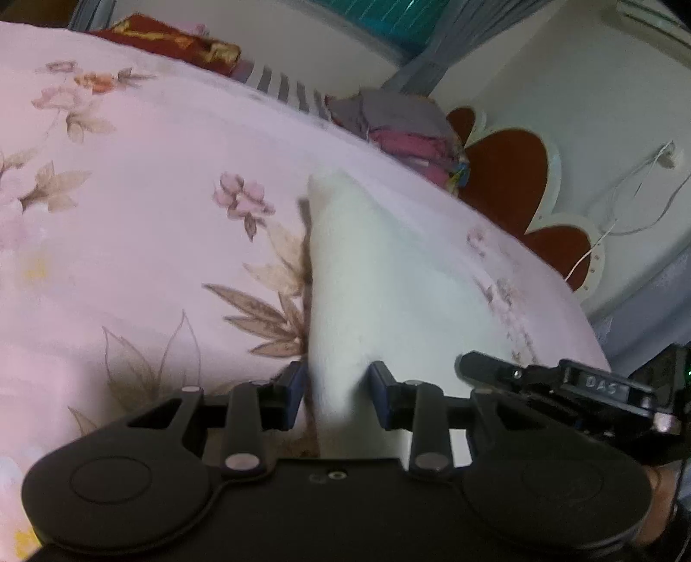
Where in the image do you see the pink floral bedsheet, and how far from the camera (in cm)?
(151, 194), 16.8 cm

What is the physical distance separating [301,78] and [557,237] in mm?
1498

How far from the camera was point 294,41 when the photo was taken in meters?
1.302

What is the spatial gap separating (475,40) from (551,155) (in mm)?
903

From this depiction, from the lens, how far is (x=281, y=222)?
22.7 centimetres

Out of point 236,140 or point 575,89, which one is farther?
point 575,89

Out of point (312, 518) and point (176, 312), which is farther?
point (176, 312)

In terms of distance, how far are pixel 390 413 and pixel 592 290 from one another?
1181 millimetres

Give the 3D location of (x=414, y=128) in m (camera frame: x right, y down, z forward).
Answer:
(0.322, -0.734, 1.264)

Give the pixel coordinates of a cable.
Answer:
(596,245)

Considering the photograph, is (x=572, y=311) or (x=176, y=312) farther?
(x=572, y=311)

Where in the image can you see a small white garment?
[367, 276]

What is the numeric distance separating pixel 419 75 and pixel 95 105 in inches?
72.01

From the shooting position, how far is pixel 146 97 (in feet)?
0.714

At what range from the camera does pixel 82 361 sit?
9.8cm

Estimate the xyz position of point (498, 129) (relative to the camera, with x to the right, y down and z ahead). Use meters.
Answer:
(0.804, -0.845, 1.358)

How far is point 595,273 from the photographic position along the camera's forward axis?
2.909ft

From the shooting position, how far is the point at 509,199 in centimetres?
125.1

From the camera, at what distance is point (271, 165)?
0.268 meters

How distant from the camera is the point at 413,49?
1.448m
